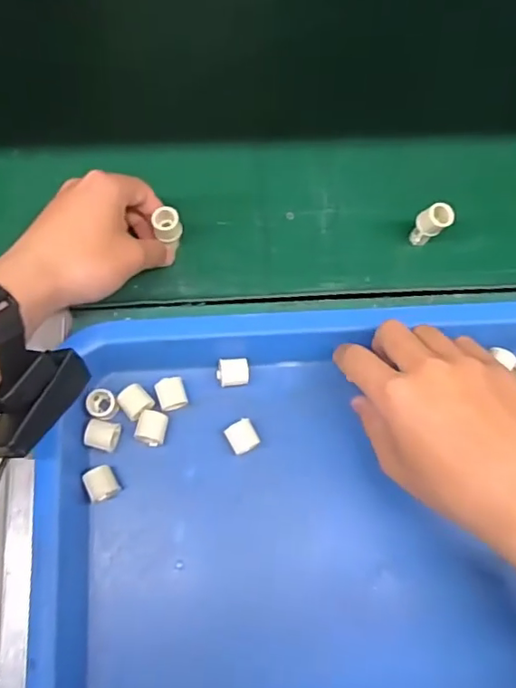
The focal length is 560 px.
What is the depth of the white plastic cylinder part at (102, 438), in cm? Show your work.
Opposite edges: (84, 431), (119, 439)
Actual span ≈ 2.4 cm
Span in the image = sqrt((119 - 84)^2 + (439 - 431)^2) = 36 px
Depth = focal length * actual span / span in the image = 560 * 2.4 / 36 = 37.3 cm
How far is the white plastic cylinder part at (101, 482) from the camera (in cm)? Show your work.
Opposite edges: (94, 467), (107, 500)
Actual span ≈ 2.3 cm
Span in the image = sqrt((107 - 94)^2 + (500 - 467)^2) = 35 px
Depth = focal length * actual span / span in the image = 560 * 2.3 / 35 = 36.8 cm
